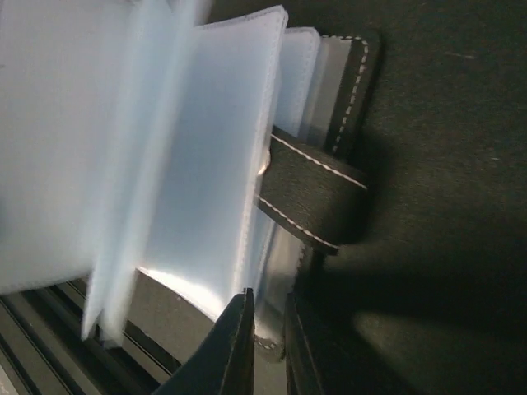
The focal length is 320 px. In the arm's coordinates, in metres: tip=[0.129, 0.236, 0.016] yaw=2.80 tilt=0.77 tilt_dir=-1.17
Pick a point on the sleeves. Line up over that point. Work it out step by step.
Sleeves: pixel (198, 164)
Where the gripper would land: (282, 305)
Offset right in the picture ≈ -0.028 m
Offset up in the picture ≈ 0.046 m
Picture right, in the arm's axes = (cos(yaw), sin(yaw)) = (cos(2.80), sin(2.80)) = (-0.942, 0.335)
Picture up, in the arm's axes = (-sin(yaw), cos(yaw)) = (-0.335, -0.942)
Move = offset right × picture right + offset up × picture up = -0.028 × (-0.942, 0.335) + 0.046 × (-0.335, -0.942) = (0.011, -0.053) m
Goal = tip + move = (0.129, 0.236) + (0.011, -0.053) = (0.140, 0.183) m
Length of the move = √(0.011² + (-0.053)²) = 0.054 m
Lined up already (within 0.02 m)? 0.054 ≥ 0.02, so no
